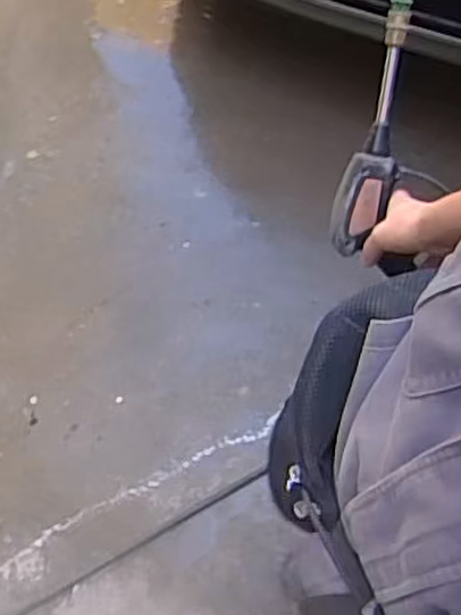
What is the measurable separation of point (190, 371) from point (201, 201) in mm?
418

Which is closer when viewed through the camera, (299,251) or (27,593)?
(27,593)

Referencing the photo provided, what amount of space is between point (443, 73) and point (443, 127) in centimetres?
14.3

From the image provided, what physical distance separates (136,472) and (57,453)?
0.593 ft

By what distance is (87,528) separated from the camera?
154.0cm

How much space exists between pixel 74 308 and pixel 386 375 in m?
1.328

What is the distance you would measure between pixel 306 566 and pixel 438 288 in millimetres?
281

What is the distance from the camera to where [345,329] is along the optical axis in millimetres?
578

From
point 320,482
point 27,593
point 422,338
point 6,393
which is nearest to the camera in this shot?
point 422,338

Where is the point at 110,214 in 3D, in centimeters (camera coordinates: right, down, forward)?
(-29.0, -22.6, 184.4)

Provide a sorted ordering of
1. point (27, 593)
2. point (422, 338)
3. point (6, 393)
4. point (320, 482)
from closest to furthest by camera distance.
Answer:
point (422, 338), point (320, 482), point (27, 593), point (6, 393)

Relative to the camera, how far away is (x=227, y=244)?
5.774 ft

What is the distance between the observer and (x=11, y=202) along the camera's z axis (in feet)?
6.118

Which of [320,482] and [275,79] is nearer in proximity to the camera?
[320,482]

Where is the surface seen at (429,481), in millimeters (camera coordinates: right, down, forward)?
(95, 83, 364)

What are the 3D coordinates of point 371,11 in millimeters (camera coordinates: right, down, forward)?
(283, -592, 1504)

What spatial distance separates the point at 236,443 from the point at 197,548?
21.7 cm

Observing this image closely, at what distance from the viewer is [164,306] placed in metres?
1.714

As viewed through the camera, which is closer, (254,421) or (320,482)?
(320,482)

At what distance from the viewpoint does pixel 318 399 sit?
57.9cm

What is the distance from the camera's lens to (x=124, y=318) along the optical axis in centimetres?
172.0

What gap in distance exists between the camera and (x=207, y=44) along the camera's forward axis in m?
1.814

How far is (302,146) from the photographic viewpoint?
181.5cm
